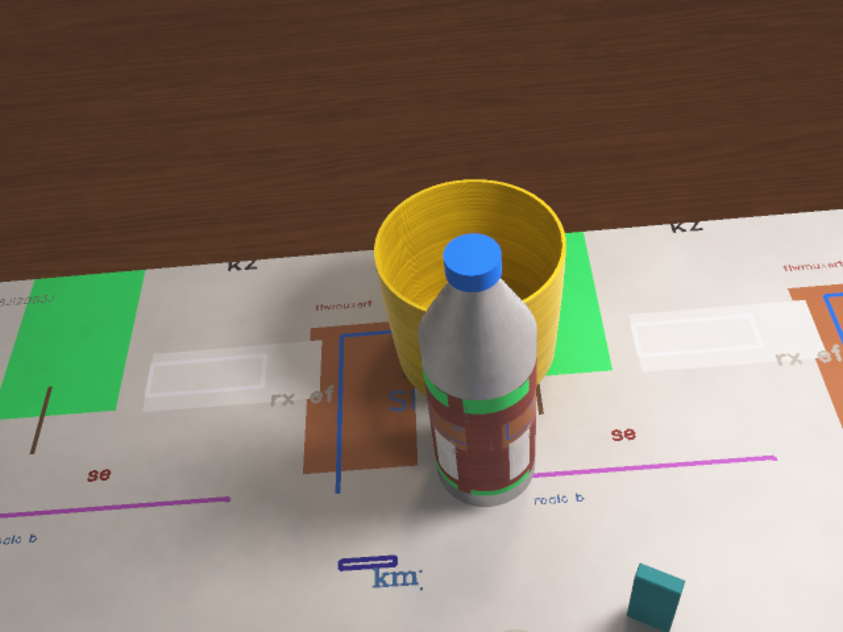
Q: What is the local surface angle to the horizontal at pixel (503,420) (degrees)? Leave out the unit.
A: 90
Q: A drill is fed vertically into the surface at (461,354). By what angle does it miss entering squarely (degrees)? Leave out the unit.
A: 63
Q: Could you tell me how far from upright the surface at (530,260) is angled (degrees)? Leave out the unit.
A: 3
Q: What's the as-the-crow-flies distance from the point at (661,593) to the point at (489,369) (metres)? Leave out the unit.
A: 0.159
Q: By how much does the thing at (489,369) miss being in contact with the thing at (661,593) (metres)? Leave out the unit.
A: 0.099
